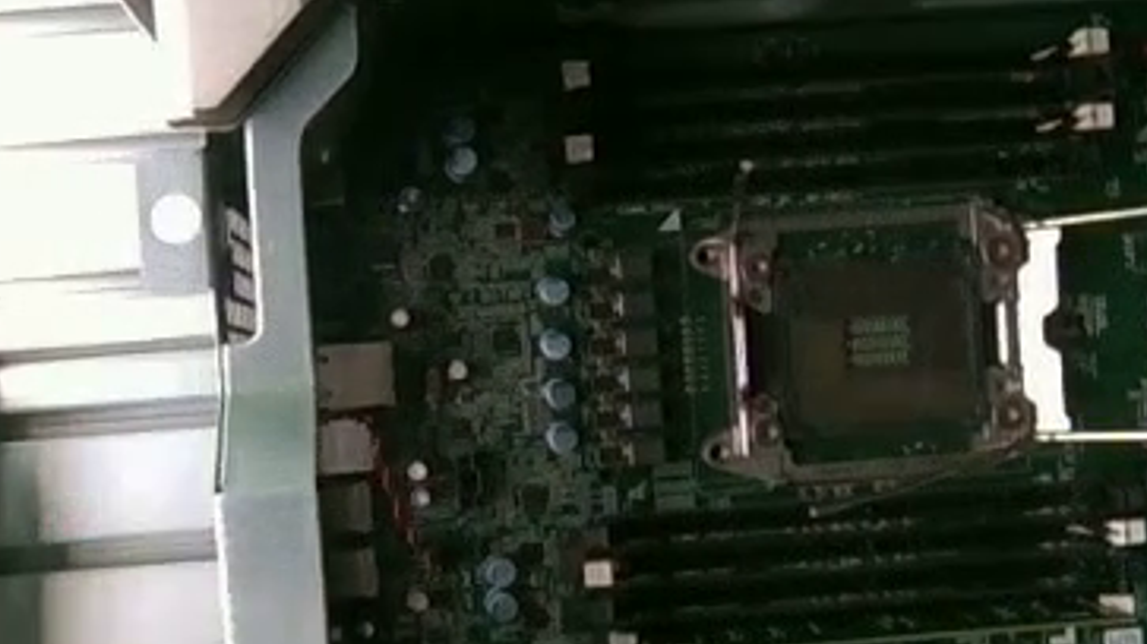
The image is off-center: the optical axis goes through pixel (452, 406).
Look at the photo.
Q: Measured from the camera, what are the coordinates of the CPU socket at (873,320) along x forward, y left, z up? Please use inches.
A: (13.9, -4.7, 1.0)
